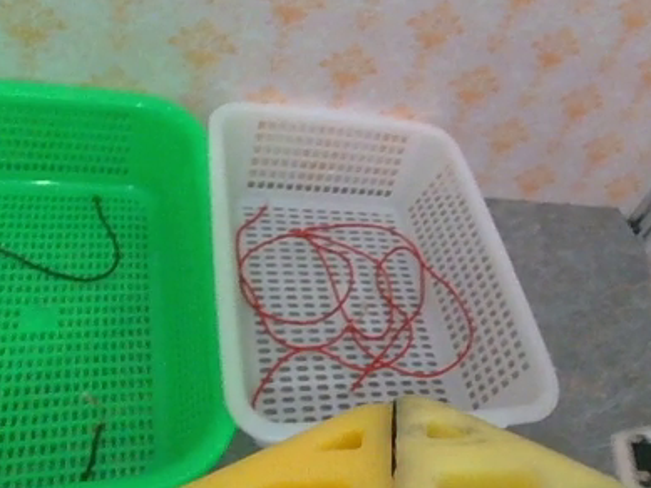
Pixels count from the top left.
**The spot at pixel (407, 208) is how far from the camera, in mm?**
About 742 millimetres

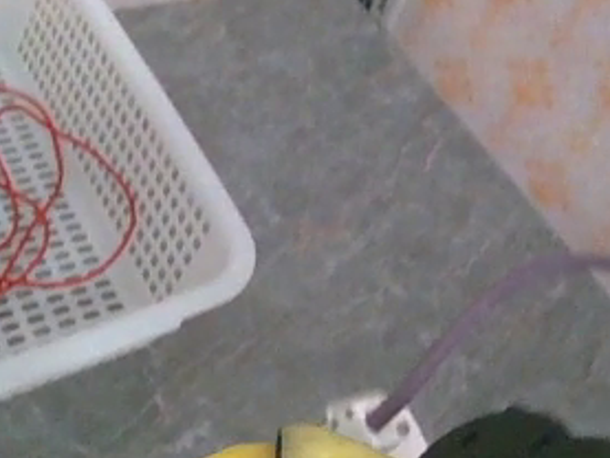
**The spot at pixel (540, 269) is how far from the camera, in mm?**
About 674 millimetres

